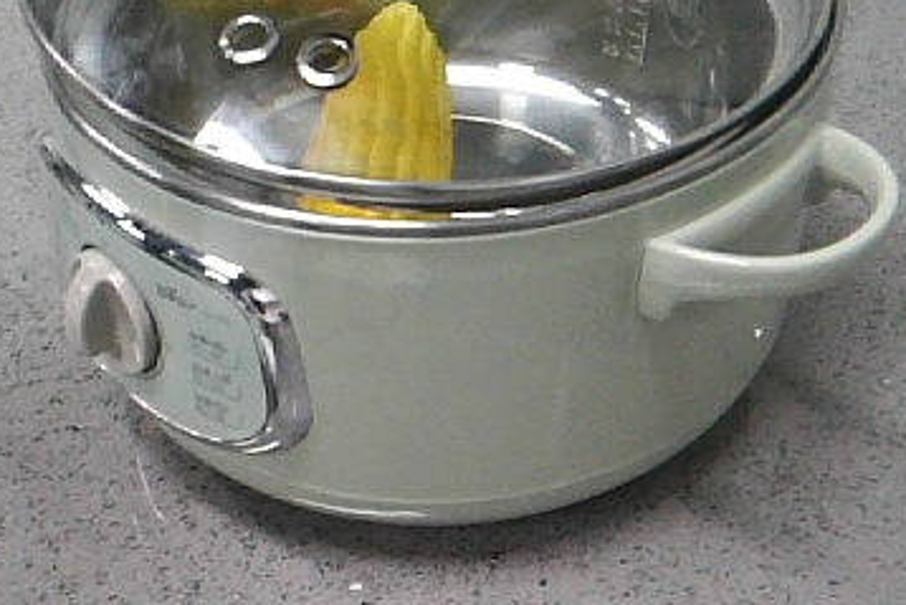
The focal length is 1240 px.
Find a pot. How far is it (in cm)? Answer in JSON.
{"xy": [439, 186], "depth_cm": 30.7}
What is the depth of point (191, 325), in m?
0.348
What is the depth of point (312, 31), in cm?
46.8
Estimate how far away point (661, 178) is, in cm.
30.8
